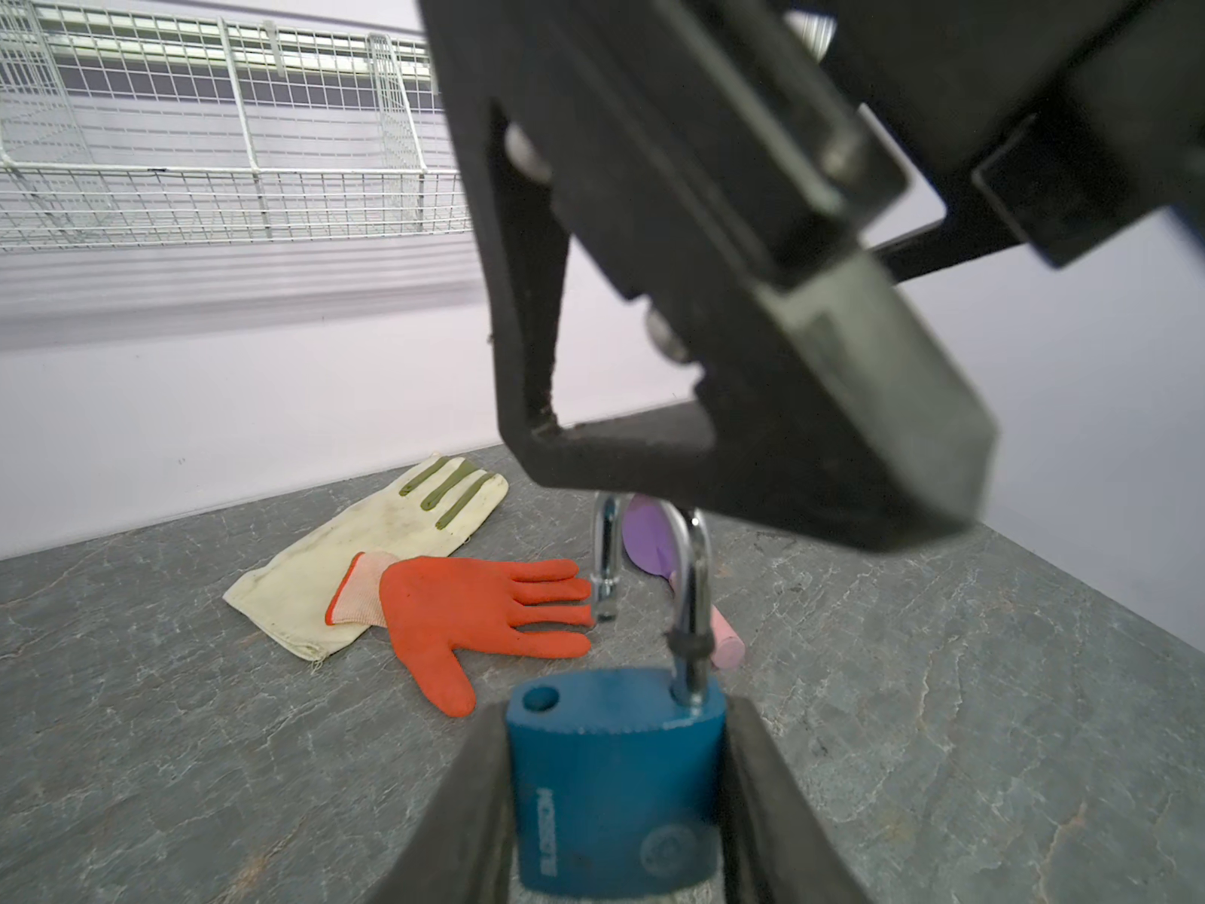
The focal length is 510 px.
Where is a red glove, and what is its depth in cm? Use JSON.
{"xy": [454, 604], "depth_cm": 40.3}
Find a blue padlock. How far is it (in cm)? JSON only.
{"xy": [614, 736], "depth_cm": 8.1}
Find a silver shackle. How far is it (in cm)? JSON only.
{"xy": [690, 638], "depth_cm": 8.6}
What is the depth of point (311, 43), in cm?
42.1
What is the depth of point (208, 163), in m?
0.433
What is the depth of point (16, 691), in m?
0.356
